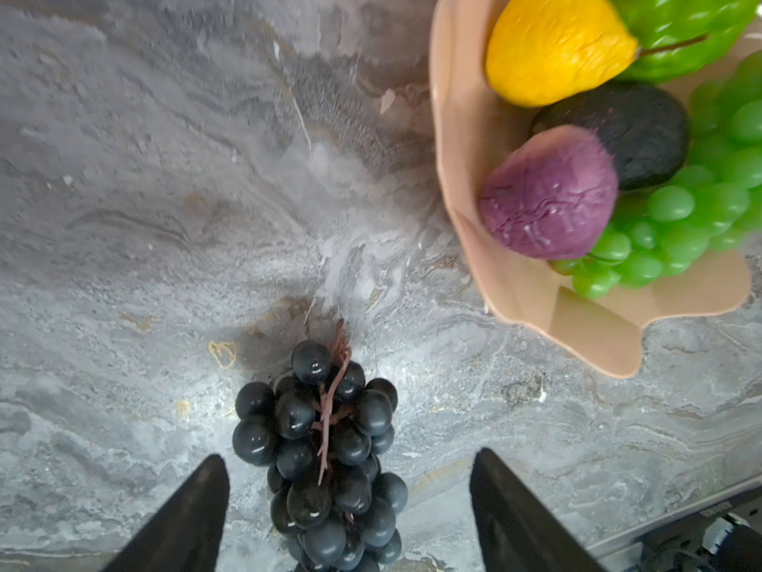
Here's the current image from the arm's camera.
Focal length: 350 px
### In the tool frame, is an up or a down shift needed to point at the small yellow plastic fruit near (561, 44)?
Up.

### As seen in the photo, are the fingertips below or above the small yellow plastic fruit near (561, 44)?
Below.

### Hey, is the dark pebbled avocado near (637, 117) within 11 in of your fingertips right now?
Yep.

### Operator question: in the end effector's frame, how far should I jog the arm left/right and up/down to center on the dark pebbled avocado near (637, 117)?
5.9 in to the right, 3.0 in up.

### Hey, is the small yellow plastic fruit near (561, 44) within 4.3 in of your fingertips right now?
Nope.

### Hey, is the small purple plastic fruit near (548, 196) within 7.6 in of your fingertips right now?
Yep.

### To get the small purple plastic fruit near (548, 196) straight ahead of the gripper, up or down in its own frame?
Up.

